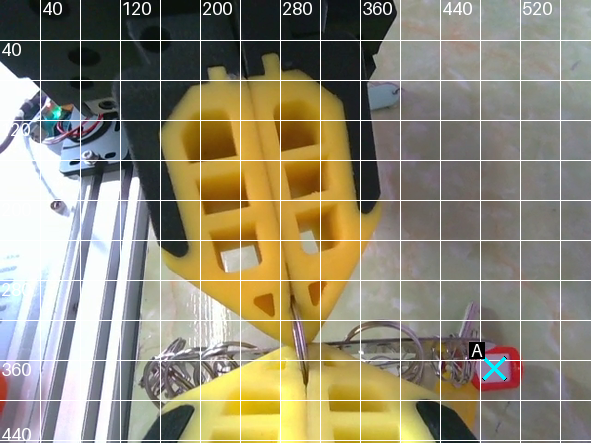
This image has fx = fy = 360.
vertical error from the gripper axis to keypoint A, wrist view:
Down: 0.077 m
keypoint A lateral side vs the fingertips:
Right
